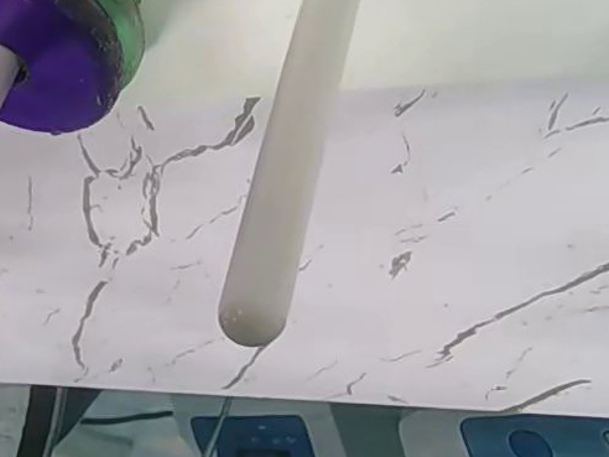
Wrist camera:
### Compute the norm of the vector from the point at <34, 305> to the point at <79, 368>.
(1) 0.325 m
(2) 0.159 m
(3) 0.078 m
3

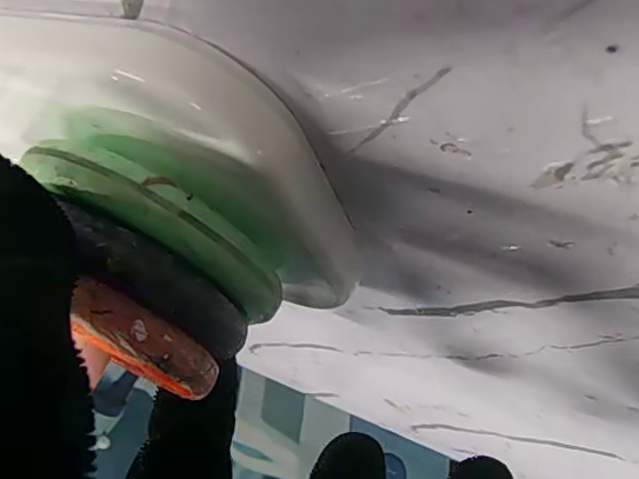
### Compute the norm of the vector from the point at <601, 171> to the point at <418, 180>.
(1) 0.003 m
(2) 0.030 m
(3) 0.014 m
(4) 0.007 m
2

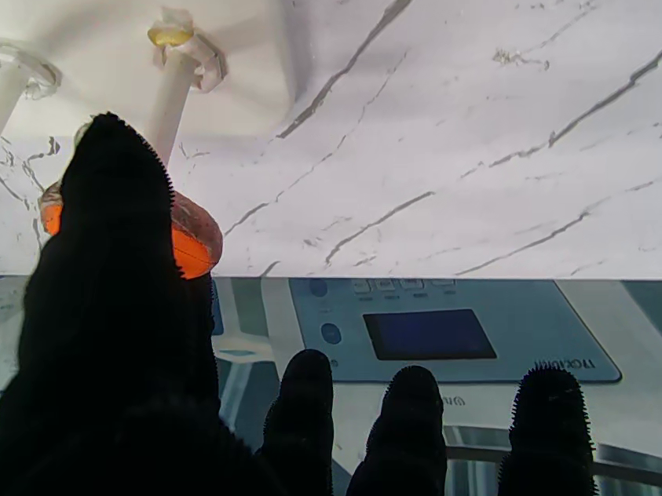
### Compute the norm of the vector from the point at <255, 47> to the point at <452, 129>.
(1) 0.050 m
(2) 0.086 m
2

